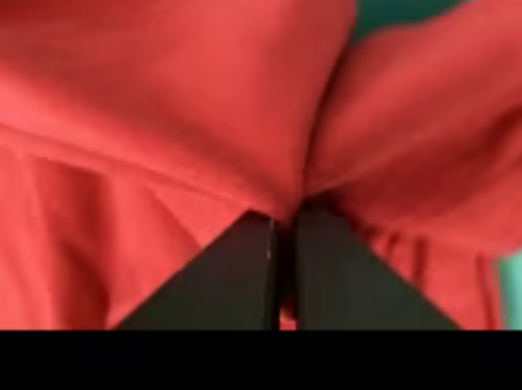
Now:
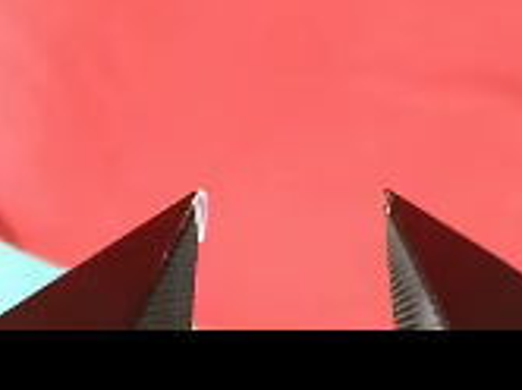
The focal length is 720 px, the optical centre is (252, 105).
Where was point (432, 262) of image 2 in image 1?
on the gripper
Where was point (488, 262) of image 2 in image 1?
on the gripper
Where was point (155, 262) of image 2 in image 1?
on the gripper
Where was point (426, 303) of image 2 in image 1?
on the gripper
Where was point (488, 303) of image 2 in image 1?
on the gripper
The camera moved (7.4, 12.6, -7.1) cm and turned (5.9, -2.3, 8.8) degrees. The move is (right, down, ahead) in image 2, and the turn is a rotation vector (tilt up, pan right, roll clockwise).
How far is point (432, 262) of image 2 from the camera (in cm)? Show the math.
Match in image 1: it moves with the camera, so can't triangulate
Estimated depth ~ 13.8 cm
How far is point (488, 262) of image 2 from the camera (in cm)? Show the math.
Match in image 1: it moves with the camera, so can't triangulate
Estimated depth ~ 13.2 cm
